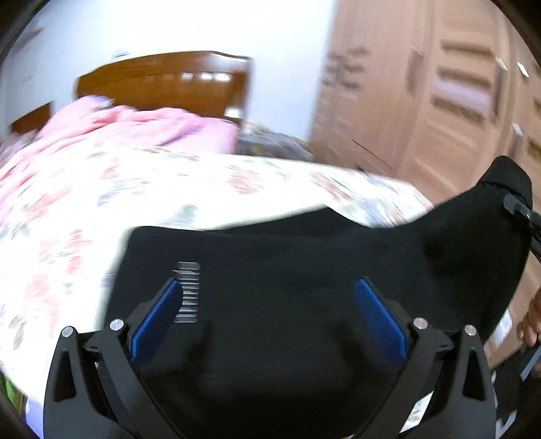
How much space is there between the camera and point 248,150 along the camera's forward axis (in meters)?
1.469

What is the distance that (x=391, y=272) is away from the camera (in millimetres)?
223

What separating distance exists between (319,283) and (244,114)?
1.754 m

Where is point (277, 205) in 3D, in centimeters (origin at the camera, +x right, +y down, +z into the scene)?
(1.2, -3.0, 36.2)

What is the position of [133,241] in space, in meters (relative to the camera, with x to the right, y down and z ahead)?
(-0.151, 0.021, 0.195)

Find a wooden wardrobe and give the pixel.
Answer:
(440,101)

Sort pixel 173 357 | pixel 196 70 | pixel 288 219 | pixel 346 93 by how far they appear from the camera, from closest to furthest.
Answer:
1. pixel 173 357
2. pixel 288 219
3. pixel 346 93
4. pixel 196 70

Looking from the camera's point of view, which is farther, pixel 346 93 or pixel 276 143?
pixel 276 143

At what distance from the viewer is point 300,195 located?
0.402m

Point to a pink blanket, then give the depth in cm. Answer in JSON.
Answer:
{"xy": [118, 128], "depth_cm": 84.2}

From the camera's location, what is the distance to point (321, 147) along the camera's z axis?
4.929 ft

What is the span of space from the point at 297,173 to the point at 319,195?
0.100 metres

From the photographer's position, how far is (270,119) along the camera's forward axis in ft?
5.604

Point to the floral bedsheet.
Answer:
(84, 209)

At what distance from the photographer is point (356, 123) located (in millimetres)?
1000

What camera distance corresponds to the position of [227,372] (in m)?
0.118

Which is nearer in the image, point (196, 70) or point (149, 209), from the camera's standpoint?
point (149, 209)

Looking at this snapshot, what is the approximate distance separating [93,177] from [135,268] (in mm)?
385

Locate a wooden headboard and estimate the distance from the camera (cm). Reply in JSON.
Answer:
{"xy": [162, 80], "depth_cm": 125.1}

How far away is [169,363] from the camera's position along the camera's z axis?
114 mm

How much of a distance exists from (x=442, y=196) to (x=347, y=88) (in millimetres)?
961
